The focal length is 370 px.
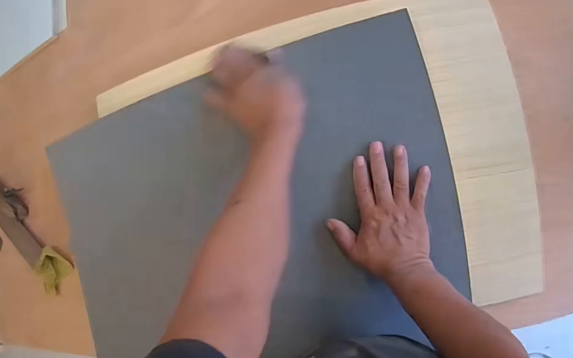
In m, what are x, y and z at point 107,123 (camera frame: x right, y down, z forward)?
(-0.315, -0.103, 0.596)

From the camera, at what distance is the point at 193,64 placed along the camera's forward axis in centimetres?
54.5

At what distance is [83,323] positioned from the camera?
0.68 m

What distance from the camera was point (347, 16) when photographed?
0.47 metres

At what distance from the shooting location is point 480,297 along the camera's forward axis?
1.553 feet

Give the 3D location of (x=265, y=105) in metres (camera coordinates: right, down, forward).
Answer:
(-0.028, -0.098, 0.484)

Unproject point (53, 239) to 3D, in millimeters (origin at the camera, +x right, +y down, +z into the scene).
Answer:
(-501, 123, 674)

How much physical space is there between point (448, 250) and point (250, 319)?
0.32 meters

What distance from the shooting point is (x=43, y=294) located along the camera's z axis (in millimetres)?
691

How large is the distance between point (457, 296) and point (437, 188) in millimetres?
162

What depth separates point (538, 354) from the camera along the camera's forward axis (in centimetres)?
116.5

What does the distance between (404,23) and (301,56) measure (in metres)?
0.15

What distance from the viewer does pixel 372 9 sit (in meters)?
0.47

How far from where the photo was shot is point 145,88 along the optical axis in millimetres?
567

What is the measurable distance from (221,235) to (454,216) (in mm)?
322

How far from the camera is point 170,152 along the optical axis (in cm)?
56.2

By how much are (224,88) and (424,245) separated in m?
0.36
